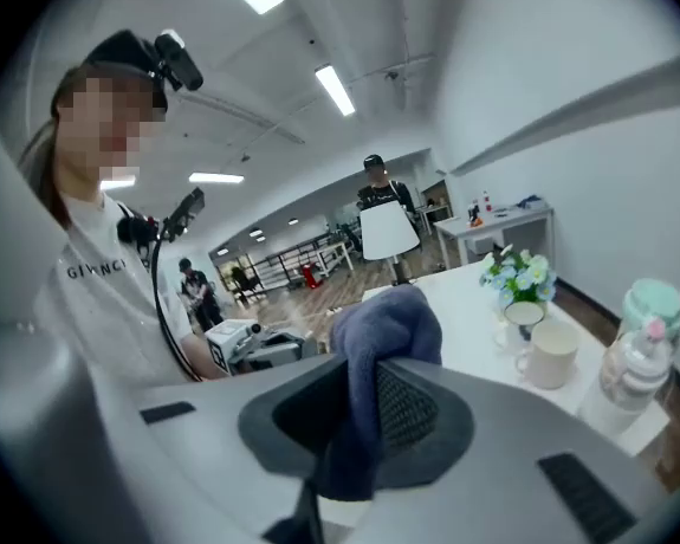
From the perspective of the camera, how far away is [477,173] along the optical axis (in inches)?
83.38

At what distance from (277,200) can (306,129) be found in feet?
6.597

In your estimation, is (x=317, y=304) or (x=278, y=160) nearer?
(x=317, y=304)

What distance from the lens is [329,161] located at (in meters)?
3.995

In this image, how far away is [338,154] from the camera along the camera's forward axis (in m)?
3.864

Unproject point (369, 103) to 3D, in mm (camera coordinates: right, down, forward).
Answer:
(519, -3393, 2725)

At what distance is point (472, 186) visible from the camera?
8.082 ft

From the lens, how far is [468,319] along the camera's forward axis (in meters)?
0.414

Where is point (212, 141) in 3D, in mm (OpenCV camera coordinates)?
(-2549, -2497, 2625)

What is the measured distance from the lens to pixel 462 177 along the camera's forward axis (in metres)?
2.695

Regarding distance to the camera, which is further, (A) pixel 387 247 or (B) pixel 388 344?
(A) pixel 387 247

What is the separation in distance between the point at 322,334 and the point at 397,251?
1.893 m

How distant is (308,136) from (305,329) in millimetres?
4339

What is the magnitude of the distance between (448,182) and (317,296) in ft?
12.355

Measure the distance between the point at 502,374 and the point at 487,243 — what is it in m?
3.116

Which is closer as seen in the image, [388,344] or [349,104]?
[388,344]

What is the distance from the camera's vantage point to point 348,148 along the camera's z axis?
3.738m

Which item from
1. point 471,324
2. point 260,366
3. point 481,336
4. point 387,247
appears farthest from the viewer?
point 387,247

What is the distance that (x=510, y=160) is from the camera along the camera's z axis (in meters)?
1.257

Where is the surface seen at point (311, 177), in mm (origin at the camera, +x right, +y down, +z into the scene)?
(-764, -2418, 4271)

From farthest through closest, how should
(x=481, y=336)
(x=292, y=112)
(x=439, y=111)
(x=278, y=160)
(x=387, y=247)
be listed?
1. (x=278, y=160)
2. (x=292, y=112)
3. (x=439, y=111)
4. (x=387, y=247)
5. (x=481, y=336)

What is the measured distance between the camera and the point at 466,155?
2.084m

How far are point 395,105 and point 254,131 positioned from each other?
3.020m
